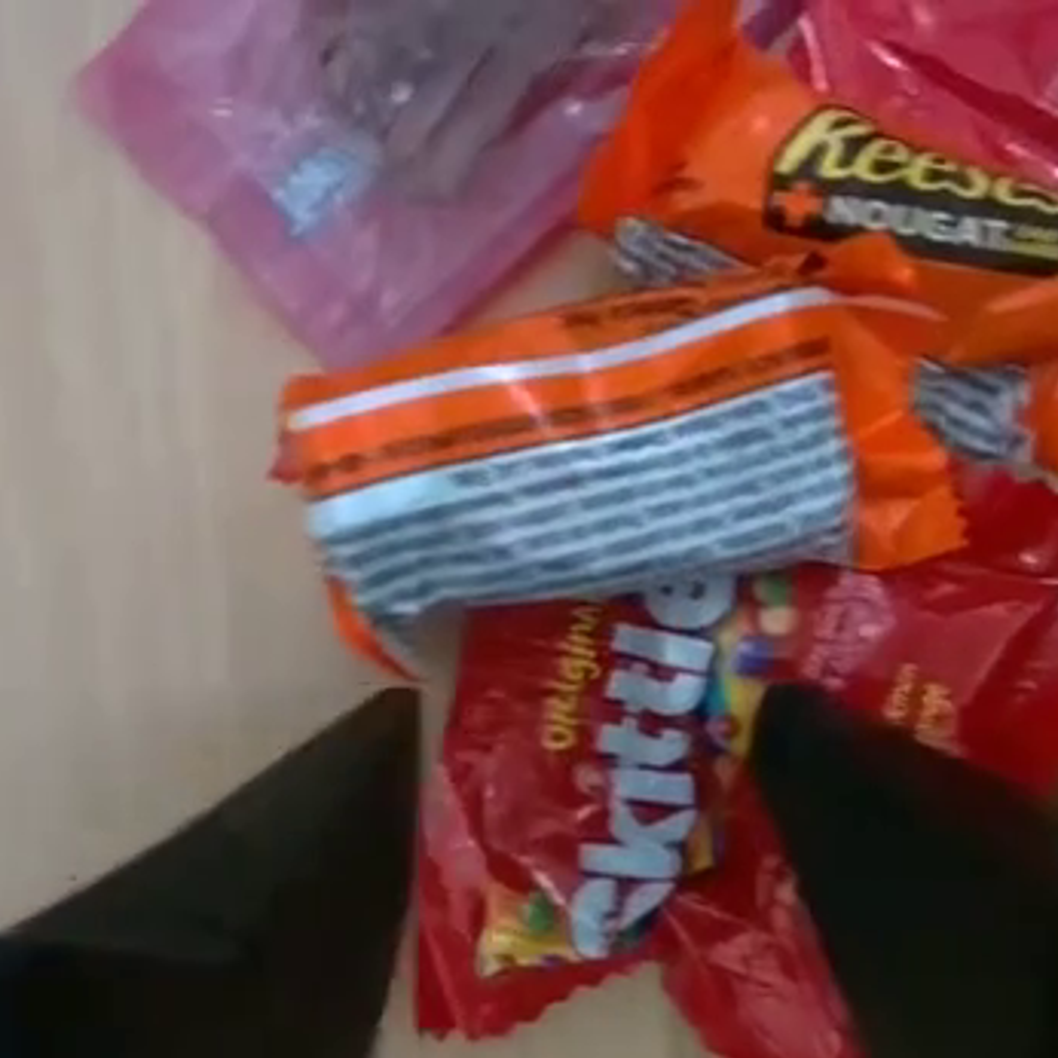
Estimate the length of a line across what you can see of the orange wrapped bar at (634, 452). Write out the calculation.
Physical span ~ 5.1 cm
Edge pixels: (309, 518), (909, 398)
Apparent span = sqrt((909 - 309)**2 + (518 - 398)**2) = 612 px
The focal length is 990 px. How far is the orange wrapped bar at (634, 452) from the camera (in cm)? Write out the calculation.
Distance from the camera = focal length * physical span / apparent span = 990 * 5.1 / 612 = 8.2 cm
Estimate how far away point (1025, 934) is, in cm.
6.3
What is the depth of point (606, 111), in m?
0.103
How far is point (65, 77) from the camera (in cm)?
10.3
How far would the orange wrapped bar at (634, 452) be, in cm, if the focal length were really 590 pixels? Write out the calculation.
Distance from the camera = focal length * physical span / apparent span = 590 * 5.1 / 612 = 4.9 cm
